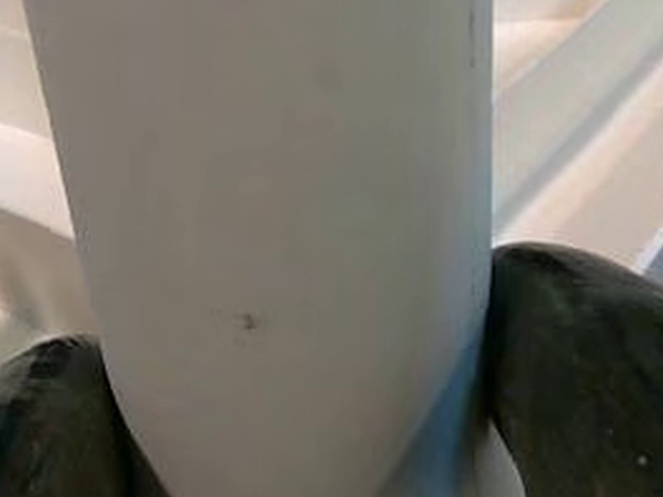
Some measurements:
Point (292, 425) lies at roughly 82 millimeters from the camera.
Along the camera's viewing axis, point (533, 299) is 85 millimeters out.
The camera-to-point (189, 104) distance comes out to 70 millimeters.
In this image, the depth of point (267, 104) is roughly 70 millimeters.
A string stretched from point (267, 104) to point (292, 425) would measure 27 millimeters.
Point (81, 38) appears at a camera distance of 69 millimeters.
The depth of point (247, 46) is 68 millimeters.
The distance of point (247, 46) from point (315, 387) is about 28 millimeters.
